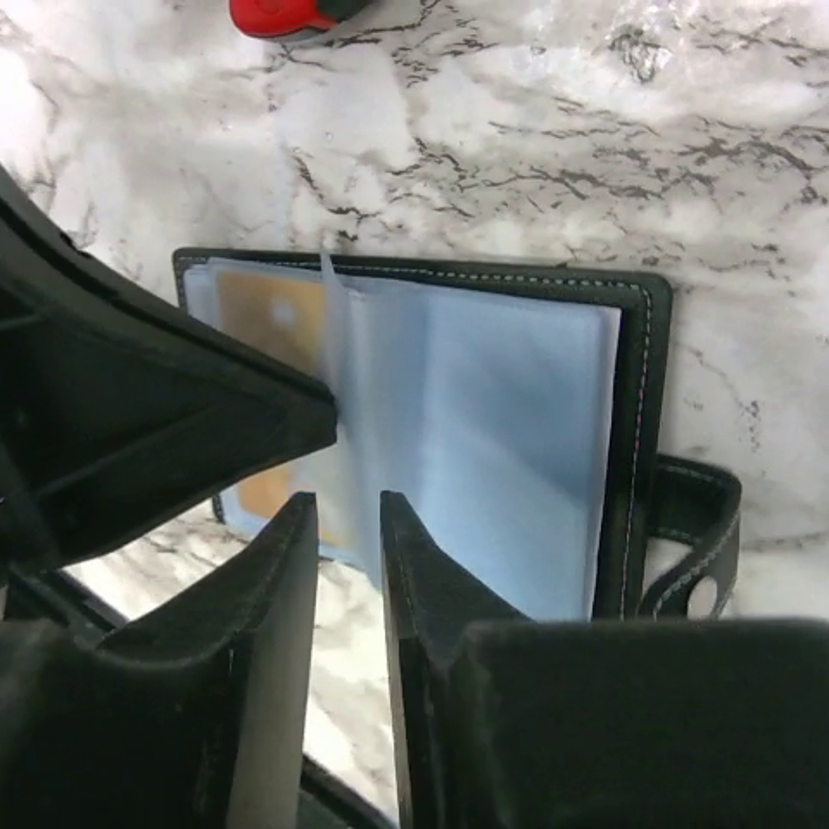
- Moving the card holder at (650, 501) away from the photo's centre by pulling: which side is the puller on, left or right?
= right
- Which half of the photo, right or left, would you crop off to keep the part of the card holder at (650, 501)?
= left
